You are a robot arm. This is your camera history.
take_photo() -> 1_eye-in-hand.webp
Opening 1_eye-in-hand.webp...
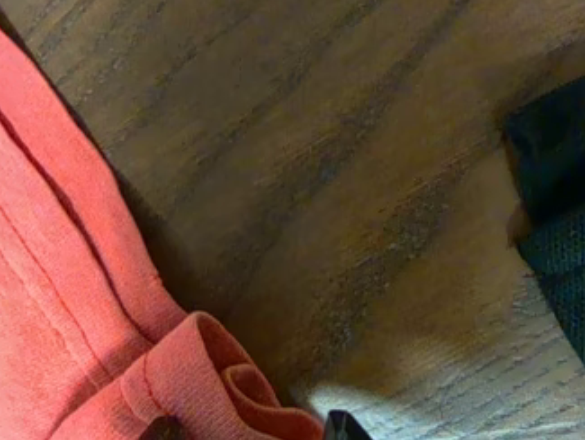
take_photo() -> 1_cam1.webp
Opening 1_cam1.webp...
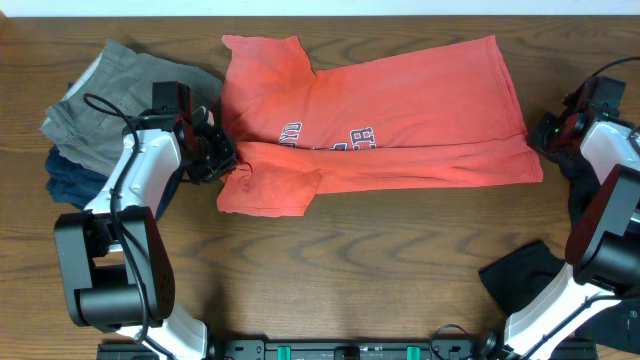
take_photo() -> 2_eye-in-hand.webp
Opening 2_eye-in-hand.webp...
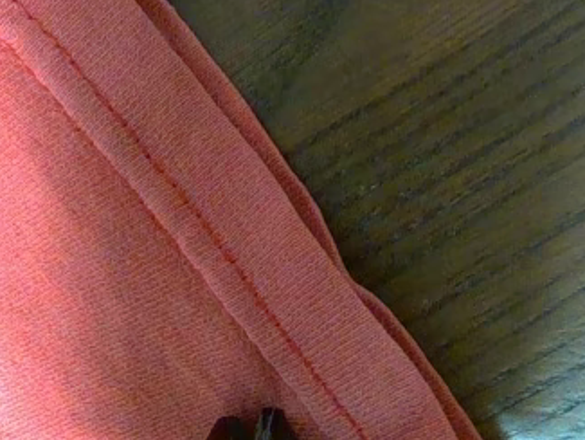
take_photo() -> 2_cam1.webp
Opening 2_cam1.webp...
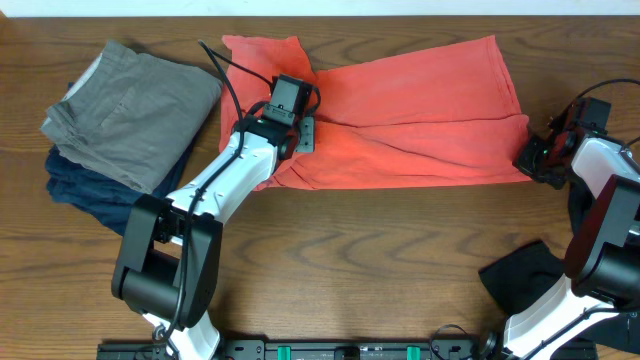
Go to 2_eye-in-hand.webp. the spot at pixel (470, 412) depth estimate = 9.0 centimetres.
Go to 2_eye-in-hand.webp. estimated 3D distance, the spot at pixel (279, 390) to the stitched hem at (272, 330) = 1.1 centimetres.
